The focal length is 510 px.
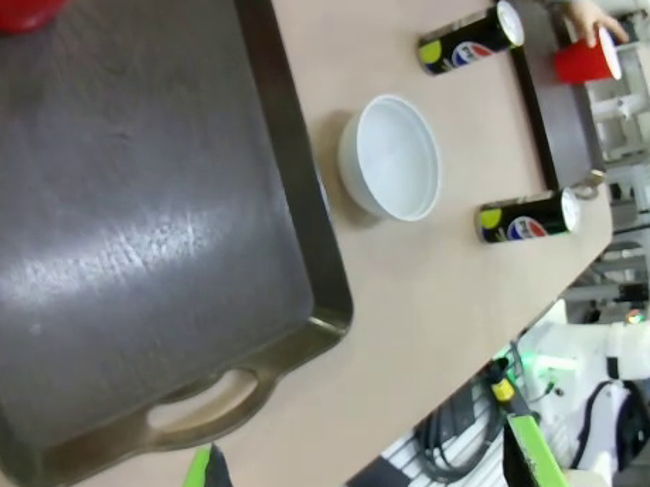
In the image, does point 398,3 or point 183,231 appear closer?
point 183,231

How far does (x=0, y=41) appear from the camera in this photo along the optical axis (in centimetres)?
26.5

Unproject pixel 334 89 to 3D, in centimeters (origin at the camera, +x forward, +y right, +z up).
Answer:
(45.8, 0.9, 14.1)

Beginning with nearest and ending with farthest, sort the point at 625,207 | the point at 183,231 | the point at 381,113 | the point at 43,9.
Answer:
the point at 43,9 < the point at 183,231 < the point at 381,113 < the point at 625,207

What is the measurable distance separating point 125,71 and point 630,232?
114.25 inches

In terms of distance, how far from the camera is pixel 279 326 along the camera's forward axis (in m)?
0.40

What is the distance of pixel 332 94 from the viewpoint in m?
0.45

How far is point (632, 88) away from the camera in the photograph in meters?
2.24

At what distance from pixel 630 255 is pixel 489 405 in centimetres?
243.6

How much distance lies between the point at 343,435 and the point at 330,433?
0.01 metres

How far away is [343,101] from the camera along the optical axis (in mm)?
464

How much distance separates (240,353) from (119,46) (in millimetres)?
238

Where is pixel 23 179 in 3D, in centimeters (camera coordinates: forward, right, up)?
(27.6, -18.4, 4.0)

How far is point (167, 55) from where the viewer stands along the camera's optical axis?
34.9 centimetres

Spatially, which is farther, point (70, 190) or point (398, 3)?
point (398, 3)

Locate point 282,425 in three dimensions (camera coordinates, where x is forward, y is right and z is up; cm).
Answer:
(38.1, -3.3, -14.1)

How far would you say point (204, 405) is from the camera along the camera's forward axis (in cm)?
34.1

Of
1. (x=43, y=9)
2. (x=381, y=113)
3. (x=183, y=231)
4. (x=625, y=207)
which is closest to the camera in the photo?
(x=43, y=9)

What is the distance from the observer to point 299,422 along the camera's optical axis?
0.39 m

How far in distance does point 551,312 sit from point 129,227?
3.310 ft

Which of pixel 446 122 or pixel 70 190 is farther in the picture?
pixel 446 122

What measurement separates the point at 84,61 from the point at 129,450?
254 millimetres

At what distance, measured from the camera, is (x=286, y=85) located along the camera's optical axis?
0.39 m
